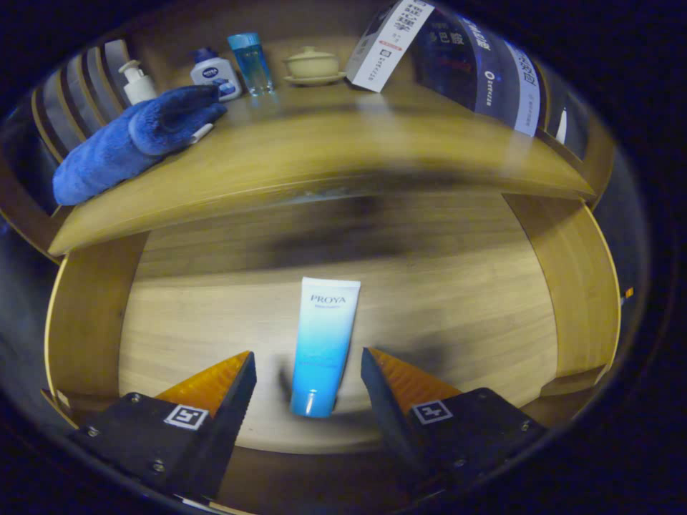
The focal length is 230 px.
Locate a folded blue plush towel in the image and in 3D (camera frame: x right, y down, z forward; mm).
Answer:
(132,143), at (-140, -96, 91)

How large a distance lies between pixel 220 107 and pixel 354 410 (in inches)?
14.53

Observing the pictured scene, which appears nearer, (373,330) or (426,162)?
(426,162)

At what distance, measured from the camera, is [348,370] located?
6.79 inches

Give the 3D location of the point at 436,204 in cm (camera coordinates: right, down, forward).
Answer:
(11.8, -7.5, 27.0)

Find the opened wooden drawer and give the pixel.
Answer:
(82, 322)

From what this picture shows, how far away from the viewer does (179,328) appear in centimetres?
18.1

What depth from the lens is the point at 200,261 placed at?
0.732 feet

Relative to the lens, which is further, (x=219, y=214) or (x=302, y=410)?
(x=302, y=410)

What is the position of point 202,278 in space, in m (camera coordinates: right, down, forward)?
(-0.147, 0.025, 0.212)

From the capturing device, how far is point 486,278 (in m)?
0.216

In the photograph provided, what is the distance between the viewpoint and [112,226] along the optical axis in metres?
0.098

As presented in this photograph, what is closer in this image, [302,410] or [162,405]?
[162,405]

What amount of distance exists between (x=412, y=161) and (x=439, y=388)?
0.134 m

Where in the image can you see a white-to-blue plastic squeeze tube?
(323, 343)

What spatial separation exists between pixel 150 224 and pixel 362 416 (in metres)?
0.224

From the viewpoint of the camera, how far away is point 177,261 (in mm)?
222

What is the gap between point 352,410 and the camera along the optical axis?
0.153 meters

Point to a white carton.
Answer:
(388, 43)

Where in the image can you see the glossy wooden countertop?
(332, 164)

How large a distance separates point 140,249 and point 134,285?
5.8 cm

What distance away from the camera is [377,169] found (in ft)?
0.365

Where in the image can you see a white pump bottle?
(137, 81)
